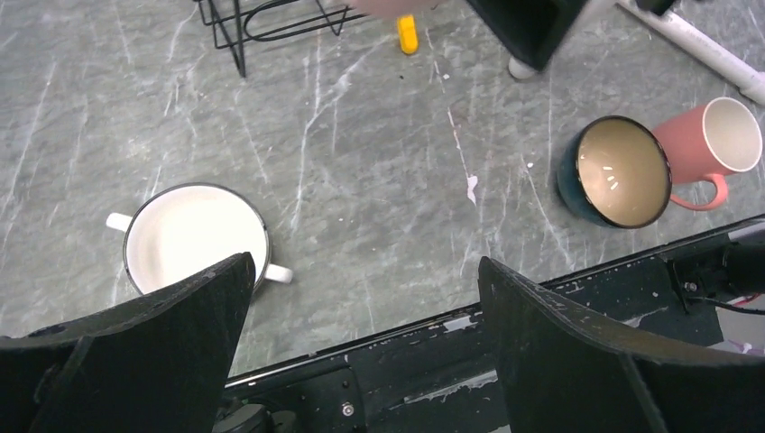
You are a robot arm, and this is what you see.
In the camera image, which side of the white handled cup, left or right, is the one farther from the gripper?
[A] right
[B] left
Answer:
B
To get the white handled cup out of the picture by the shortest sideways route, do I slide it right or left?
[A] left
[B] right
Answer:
A
